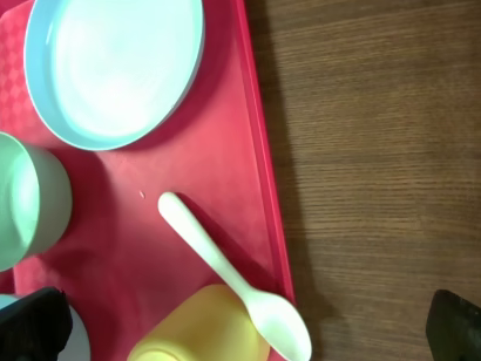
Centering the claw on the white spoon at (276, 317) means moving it twenty millimetres to the right and one hundred twenty-four millimetres down.
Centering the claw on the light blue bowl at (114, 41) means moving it one hundred sixteen millimetres to the left and thirty-four millimetres up.
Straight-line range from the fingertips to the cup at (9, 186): three hundred fifty-eight millimetres.
